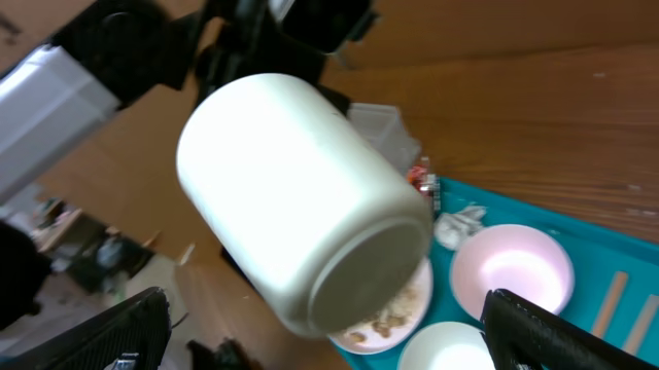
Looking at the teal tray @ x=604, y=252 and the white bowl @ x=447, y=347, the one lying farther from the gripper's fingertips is the teal tray.
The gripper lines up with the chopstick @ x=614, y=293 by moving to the right.
